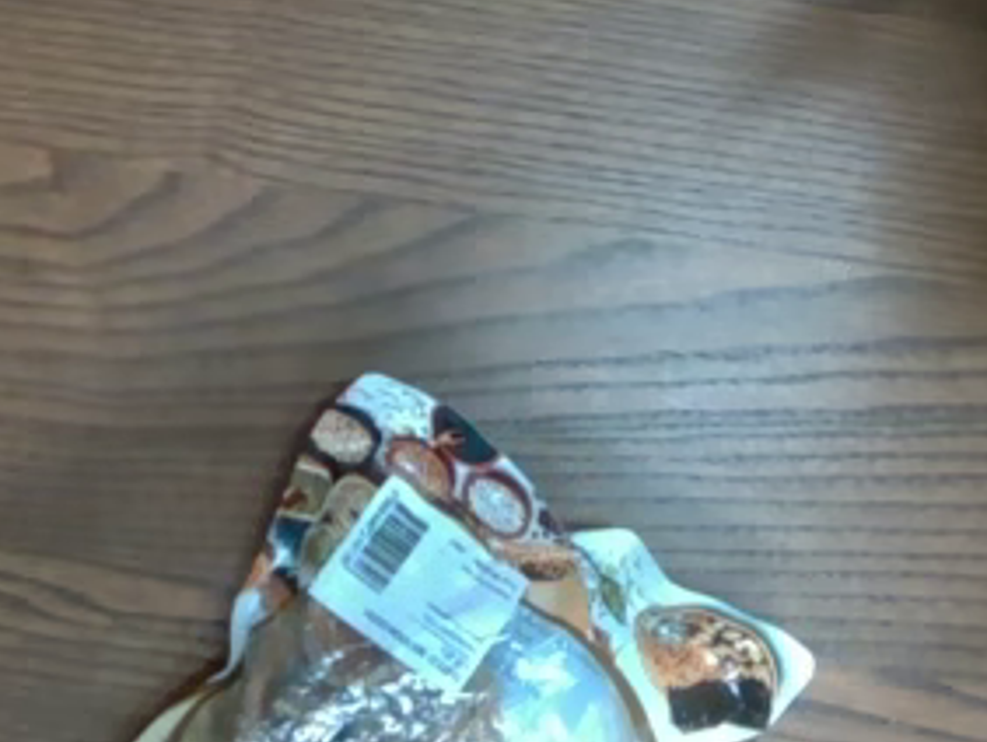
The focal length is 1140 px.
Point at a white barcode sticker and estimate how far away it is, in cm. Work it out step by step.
Pixel: (411, 586)
Edges: (350, 533), (496, 642)
Size in the image = √((496 - 350)² + (642 - 533)²) = 182 px
Physical size ≈ 4.9 cm
Depth = focal length × physical size / size in the image = 1140 × 4.9 / 182 = 30.7 cm
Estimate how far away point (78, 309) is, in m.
0.347
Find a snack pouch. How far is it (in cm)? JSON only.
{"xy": [481, 708], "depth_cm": 30.2}
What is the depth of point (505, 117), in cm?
35.4
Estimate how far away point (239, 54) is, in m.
0.355
